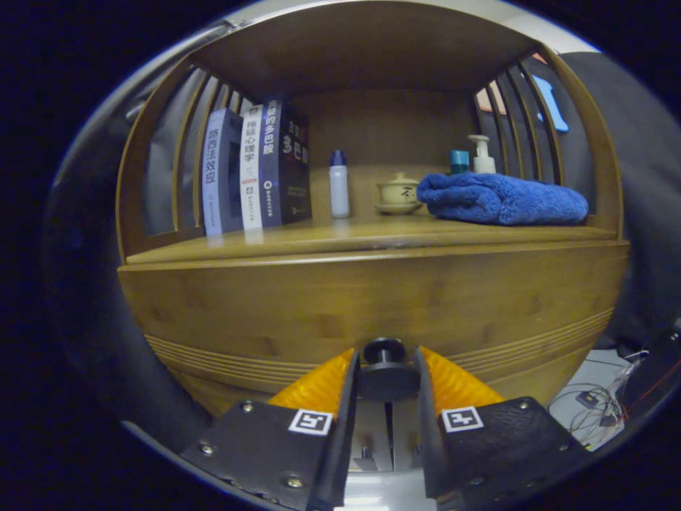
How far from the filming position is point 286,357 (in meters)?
0.148

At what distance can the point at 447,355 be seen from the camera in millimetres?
134

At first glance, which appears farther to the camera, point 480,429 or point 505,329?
point 505,329

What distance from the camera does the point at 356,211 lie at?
0.480m

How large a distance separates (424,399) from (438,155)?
513 mm

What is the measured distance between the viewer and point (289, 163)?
1.179 ft

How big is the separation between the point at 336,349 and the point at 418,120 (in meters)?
0.527

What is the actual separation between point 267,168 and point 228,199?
0.276ft

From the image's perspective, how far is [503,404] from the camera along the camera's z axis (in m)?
0.052

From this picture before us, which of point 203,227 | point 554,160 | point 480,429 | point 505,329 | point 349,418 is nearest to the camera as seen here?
point 480,429

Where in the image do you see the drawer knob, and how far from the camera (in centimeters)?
(384, 369), 10.2 centimeters

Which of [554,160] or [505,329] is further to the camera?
[554,160]

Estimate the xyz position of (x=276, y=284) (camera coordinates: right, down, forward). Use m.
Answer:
(-0.039, 0.019, 0.135)

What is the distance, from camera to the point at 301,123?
40.0cm

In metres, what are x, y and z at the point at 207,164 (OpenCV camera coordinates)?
(-0.221, -0.164, 0.298)

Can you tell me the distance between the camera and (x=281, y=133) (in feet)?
1.038

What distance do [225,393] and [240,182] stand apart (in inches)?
13.89

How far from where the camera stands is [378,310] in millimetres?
132
